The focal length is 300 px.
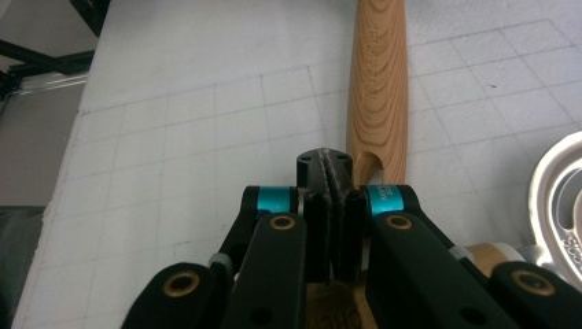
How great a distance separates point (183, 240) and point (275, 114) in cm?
6.6

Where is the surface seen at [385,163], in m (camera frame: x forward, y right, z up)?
(0.093, 0.029, 0.000)

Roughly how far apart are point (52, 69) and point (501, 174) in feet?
4.950

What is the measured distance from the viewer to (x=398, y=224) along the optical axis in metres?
0.068

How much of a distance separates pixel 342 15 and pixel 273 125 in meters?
0.082

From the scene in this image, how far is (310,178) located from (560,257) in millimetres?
72

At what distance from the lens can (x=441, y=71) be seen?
0.136 meters

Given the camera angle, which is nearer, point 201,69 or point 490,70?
point 490,70

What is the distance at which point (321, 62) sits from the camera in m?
0.149

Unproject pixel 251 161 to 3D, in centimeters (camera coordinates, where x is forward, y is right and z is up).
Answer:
(12.5, -1.6, 0.1)

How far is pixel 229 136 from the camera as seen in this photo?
13.3 centimetres

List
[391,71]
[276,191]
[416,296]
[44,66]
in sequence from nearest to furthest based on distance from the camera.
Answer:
[416,296]
[276,191]
[391,71]
[44,66]

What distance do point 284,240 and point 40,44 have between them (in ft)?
5.812

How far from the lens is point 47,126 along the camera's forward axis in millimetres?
1061

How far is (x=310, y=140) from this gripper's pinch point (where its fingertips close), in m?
0.022

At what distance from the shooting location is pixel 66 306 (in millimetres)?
104

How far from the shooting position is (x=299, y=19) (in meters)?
0.169

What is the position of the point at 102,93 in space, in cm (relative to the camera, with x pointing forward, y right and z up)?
(15.9, -10.2, 3.8)

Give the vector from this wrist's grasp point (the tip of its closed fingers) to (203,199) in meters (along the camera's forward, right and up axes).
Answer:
(0.006, -0.044, -0.008)

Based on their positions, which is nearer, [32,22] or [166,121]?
[166,121]

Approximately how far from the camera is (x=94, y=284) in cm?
10.7

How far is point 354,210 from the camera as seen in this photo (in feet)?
0.241

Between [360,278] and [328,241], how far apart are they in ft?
0.041

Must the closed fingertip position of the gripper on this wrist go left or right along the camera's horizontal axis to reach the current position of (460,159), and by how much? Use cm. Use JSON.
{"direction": "right", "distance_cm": 5.6}

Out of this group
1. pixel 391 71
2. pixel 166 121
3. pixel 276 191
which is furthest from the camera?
pixel 166 121

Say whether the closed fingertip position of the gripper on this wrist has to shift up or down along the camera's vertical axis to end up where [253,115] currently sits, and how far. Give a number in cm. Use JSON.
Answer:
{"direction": "up", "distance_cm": 2.9}
